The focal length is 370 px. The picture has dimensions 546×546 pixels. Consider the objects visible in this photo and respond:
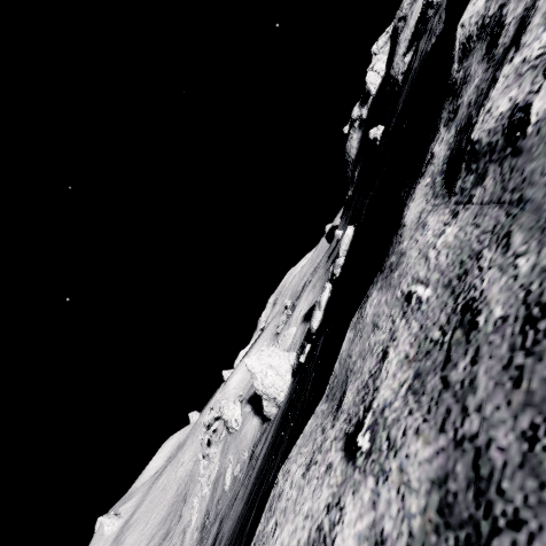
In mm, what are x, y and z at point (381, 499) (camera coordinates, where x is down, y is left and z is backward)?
(751, -352, -1221)

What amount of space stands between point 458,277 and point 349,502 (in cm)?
96

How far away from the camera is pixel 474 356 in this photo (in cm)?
116

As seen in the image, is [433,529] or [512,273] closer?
[433,529]

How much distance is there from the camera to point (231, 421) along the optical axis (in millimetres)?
25280

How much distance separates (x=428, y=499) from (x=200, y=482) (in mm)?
33097

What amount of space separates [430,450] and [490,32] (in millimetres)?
2536

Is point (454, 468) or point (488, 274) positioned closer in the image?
point (454, 468)

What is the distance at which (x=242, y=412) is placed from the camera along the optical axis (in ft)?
84.3

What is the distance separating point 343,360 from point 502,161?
4.35 ft

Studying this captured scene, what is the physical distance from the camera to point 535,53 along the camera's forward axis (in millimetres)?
1709

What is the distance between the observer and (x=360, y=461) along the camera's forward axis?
145cm

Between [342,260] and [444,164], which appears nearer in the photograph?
[444,164]

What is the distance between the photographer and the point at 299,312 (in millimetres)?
27318

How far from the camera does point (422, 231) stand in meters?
2.02

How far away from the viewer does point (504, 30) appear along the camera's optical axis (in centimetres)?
228

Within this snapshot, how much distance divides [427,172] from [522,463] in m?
2.02

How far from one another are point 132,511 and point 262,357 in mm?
55534

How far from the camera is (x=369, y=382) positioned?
1.76 metres

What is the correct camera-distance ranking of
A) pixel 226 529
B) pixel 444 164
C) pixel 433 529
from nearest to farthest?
pixel 433 529 → pixel 444 164 → pixel 226 529

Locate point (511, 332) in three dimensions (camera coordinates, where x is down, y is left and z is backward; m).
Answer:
(0.16, -0.64, -1.06)

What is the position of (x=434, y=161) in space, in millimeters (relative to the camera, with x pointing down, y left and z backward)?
(-701, -1002, -2487)

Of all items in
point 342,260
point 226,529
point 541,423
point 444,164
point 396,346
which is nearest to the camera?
point 541,423
